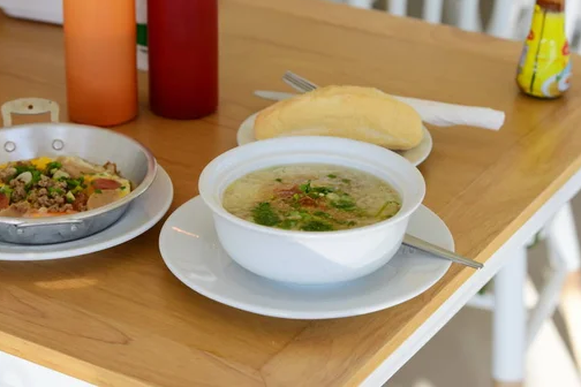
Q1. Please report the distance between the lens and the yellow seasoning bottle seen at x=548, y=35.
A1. approx. 153.2 cm

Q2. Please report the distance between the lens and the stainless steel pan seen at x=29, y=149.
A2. approx. 136.0 cm

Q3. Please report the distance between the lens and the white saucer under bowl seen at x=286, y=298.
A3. approx. 117.5 cm

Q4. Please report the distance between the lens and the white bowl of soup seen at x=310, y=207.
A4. approx. 120.5 cm

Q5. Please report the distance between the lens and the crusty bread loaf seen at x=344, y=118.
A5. approx. 137.8 cm

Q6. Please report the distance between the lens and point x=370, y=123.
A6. approx. 137.9 cm

